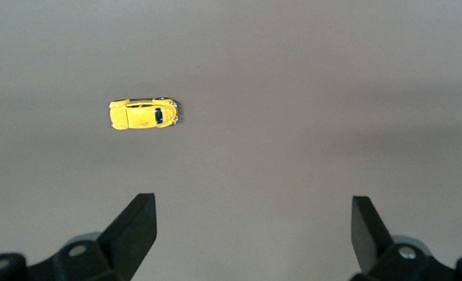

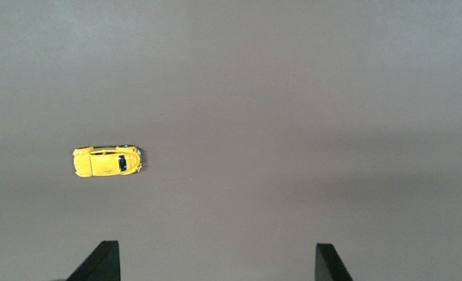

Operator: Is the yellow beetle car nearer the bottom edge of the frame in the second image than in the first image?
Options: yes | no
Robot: yes
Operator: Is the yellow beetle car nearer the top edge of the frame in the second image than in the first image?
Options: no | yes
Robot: no
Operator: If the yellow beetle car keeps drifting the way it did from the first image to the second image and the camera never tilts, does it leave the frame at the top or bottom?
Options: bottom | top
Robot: bottom
